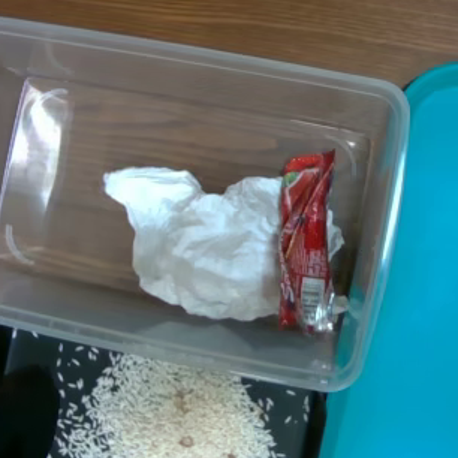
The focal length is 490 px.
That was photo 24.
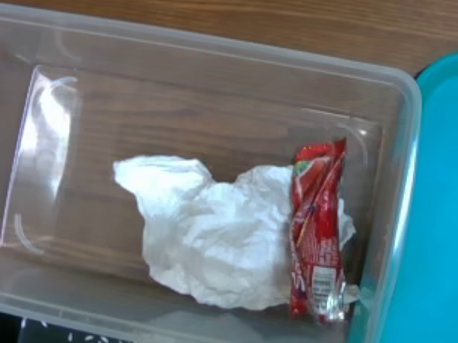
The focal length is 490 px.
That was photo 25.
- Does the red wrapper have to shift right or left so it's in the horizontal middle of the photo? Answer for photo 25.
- Left
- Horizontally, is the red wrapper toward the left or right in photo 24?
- Right
